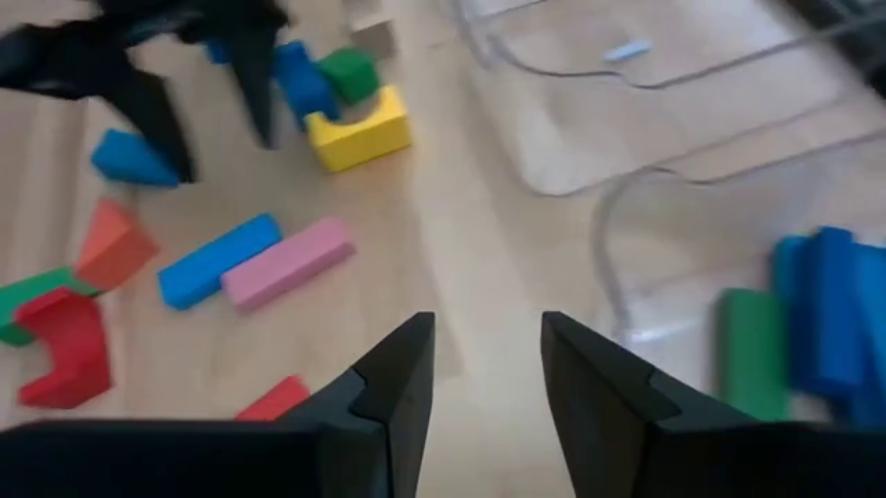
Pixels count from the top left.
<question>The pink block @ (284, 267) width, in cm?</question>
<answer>2.7 cm</answer>
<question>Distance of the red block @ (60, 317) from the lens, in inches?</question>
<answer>10.2 in</answer>
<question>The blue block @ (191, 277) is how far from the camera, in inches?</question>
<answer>10.5 in</answer>
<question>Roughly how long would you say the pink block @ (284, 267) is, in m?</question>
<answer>0.076 m</answer>
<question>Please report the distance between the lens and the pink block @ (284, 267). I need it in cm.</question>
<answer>26.2 cm</answer>
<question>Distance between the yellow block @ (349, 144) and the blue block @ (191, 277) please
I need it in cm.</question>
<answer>12.4 cm</answer>
